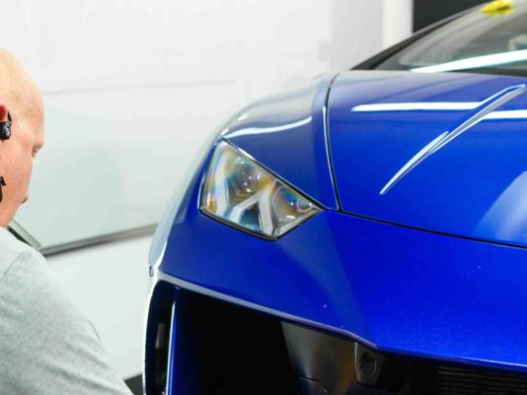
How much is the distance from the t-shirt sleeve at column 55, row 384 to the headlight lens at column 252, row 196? 96 cm.
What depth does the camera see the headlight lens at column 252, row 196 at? 303 cm.
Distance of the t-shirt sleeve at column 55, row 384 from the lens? 214 cm.
